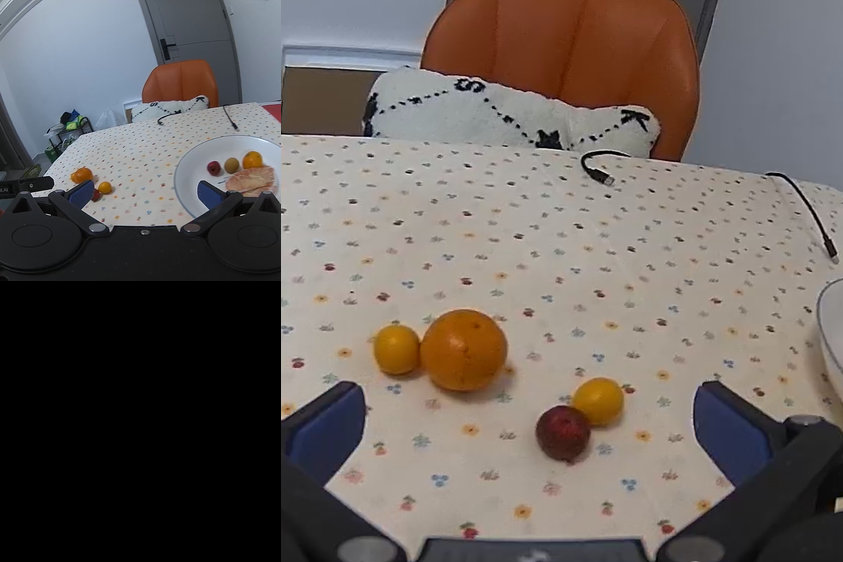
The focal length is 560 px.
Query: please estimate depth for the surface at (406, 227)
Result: 39.3 centimeters
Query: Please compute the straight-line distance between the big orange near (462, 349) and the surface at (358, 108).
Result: 148.7 centimeters
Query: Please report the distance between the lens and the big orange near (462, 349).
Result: 26.4 centimeters
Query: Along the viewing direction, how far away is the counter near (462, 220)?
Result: 41.8 centimeters
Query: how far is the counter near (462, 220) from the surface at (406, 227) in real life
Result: 4.6 centimeters
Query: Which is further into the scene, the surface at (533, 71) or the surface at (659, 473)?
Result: the surface at (533, 71)
